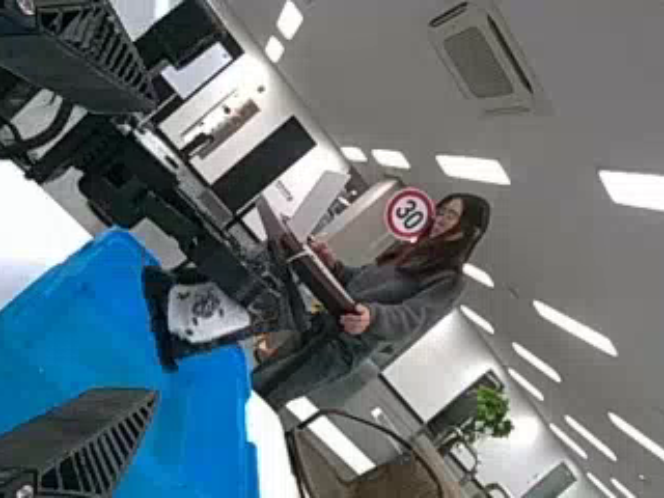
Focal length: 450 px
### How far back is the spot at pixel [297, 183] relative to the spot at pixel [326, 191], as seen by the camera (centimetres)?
573 centimetres

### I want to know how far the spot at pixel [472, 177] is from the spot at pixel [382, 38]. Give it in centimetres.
160 centimetres

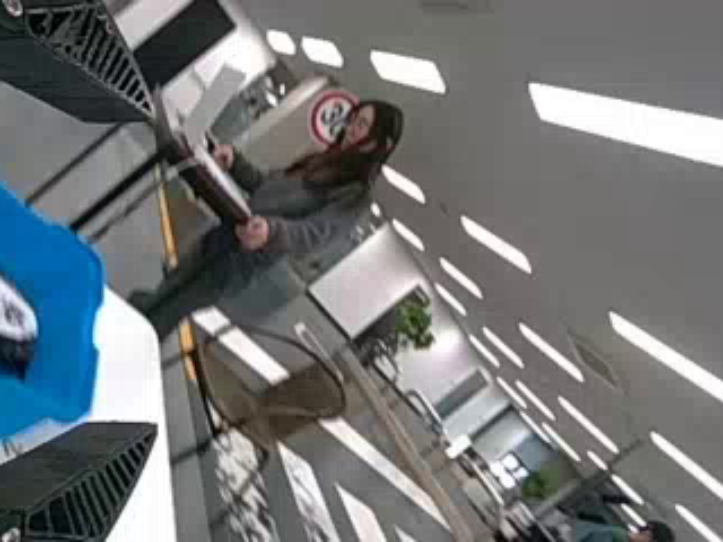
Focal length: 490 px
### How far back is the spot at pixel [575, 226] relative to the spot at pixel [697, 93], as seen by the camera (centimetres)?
164 centimetres

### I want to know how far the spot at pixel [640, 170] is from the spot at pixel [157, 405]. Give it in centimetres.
298 centimetres

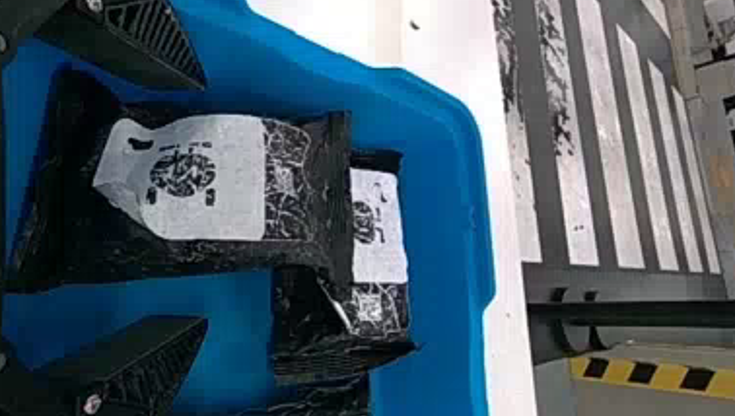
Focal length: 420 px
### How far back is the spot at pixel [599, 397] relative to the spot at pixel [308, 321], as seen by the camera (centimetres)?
172 centimetres

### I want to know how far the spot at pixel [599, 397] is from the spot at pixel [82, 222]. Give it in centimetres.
229 centimetres

